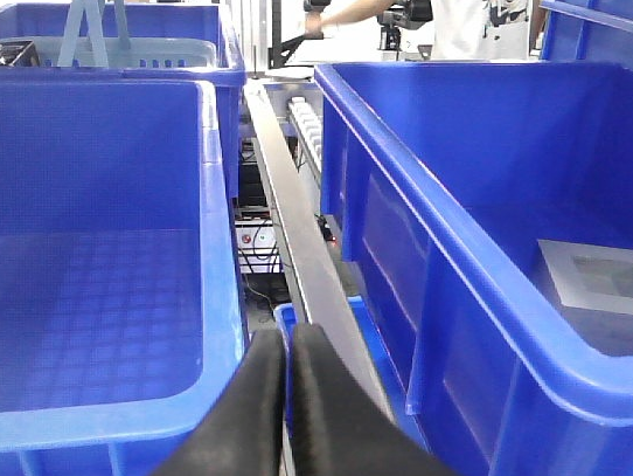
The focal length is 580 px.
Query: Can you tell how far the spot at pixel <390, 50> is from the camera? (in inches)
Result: approximately 83.3in
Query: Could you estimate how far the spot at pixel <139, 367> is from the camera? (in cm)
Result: approximately 42.3cm
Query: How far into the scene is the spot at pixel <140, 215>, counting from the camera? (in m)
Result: approximately 0.583m
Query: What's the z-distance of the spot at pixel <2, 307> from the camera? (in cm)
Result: approximately 47.3cm
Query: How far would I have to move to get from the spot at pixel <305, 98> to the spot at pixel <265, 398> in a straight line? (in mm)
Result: approximately 1059mm
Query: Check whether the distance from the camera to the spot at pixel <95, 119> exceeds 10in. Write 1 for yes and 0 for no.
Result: 1
